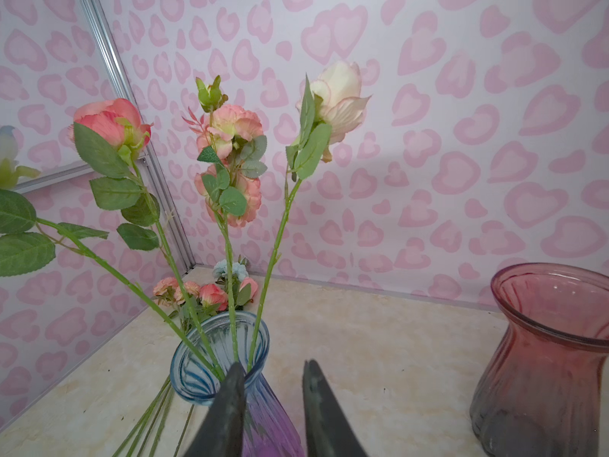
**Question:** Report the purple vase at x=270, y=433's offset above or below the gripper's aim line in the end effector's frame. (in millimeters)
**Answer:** 233 mm down

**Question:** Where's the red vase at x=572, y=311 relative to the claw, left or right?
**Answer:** Right

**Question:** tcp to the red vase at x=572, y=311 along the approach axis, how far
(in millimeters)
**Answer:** Around 117 mm

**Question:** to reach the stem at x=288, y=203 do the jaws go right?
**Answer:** Yes

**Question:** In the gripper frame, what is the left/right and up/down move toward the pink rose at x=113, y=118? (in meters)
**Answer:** 0.169 m to the left and 0.064 m up

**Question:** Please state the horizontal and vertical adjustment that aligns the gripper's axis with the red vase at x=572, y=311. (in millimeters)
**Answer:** 285 mm to the right and 84 mm down

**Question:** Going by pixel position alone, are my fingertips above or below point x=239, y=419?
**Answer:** Above

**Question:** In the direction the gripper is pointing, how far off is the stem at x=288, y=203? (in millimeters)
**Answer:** Around 168 mm

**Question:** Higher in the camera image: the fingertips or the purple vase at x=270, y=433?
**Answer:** The fingertips

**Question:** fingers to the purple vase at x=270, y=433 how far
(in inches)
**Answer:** Around 9.9 in

